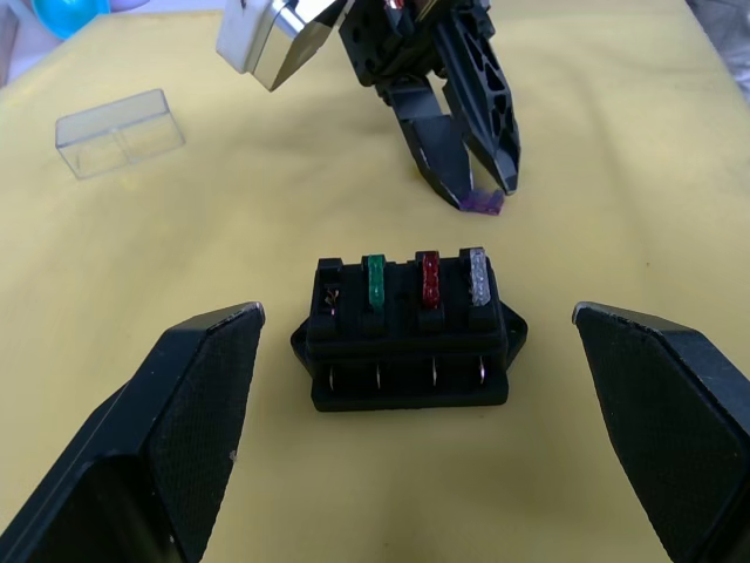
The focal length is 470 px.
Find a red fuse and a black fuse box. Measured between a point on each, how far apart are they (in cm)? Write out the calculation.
Red fuse: pixel (430, 258), depth ≈ 14.6 cm
Black fuse box: pixel (415, 345), depth ≈ 13.8 cm
Offset across the image ≈ 2.7 cm
Depth offset = 14.6 − 13.8 = 0.8 cm
Distance = √(offset across the image² + depth offset²) = √(2.7² + 0.8²) = 2.8 cm
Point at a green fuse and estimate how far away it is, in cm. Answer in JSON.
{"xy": [376, 260], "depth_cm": 14.7}
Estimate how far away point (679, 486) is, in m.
0.068
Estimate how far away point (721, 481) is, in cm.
6.0
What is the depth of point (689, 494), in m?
0.066
